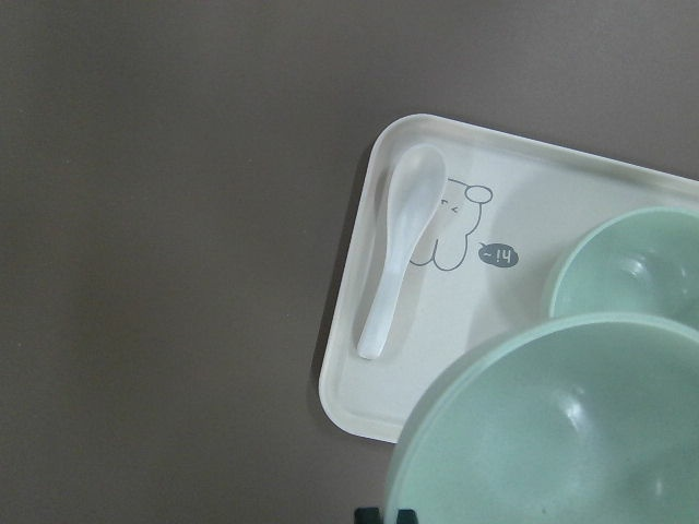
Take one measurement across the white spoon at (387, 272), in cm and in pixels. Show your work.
Physical size ≈ 14.5 cm
Opposite edges: (360, 355), (429, 146)
Apparent size = √((429 − 360)² + (355 − 146)²) = 220 px
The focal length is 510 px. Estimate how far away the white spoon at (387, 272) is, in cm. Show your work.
Depth = focal length × physical size / apparent size = 510 × 14.5 / 220 = 33.6 cm
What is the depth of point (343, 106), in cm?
34.5
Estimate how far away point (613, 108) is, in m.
0.354
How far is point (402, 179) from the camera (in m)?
0.333
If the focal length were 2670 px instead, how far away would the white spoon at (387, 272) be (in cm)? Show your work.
Depth = focal length × physical size / apparent size = 2670 × 14.5 / 220 = 176.0 cm
